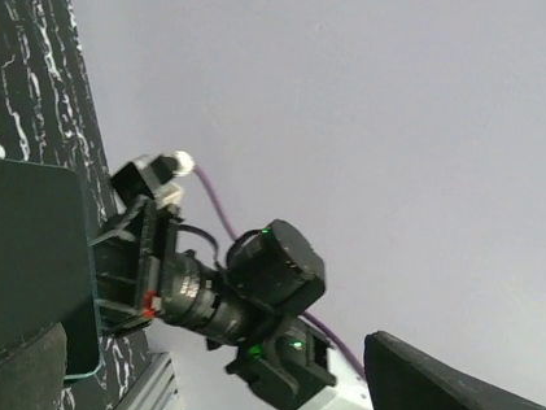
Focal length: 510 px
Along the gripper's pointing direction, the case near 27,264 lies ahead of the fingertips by 12.2 centimeters.
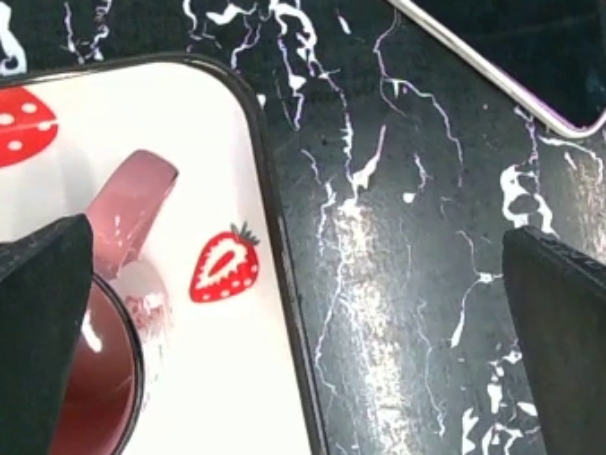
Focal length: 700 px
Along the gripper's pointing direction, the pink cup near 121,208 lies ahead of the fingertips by 5.5 centimeters.
